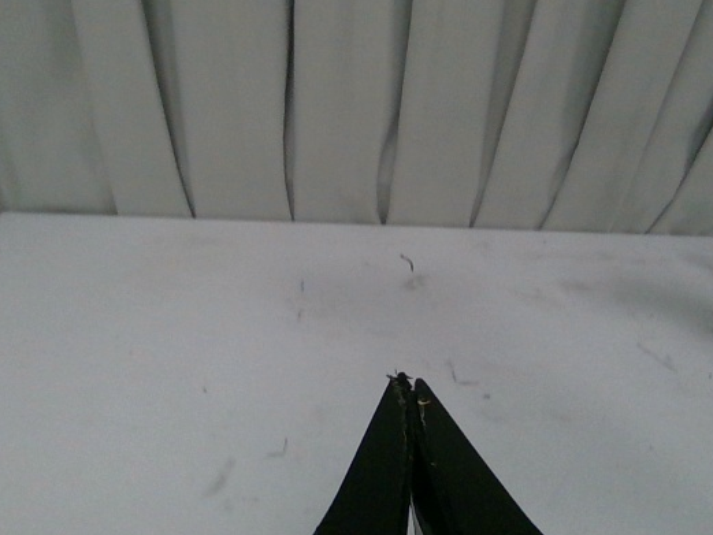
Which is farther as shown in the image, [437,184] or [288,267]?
[437,184]

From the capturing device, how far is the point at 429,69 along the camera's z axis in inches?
21.49

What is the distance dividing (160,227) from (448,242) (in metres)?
0.35

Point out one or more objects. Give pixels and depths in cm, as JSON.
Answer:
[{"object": "curtain", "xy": [351, 64], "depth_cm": 54.9}, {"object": "table", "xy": [119, 378], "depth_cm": 44.9}]

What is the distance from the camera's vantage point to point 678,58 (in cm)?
53.3

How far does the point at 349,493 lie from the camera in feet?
0.23

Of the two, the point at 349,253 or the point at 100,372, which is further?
the point at 349,253

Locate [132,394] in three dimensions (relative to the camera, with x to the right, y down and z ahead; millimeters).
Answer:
(-179, 102, 433)

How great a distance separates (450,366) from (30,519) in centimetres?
32.8

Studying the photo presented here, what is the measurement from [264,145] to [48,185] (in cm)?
27.7

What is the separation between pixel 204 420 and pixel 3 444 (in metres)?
0.14

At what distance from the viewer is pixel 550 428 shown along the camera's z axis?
42.4 cm

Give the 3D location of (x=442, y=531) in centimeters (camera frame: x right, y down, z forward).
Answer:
(1.1, 3.5, 7.2)

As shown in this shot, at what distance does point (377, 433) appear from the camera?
3.22 inches

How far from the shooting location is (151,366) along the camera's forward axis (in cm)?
46.3

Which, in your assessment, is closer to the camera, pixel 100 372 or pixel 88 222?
pixel 100 372

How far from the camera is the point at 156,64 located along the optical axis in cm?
55.9

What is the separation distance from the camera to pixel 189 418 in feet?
1.36
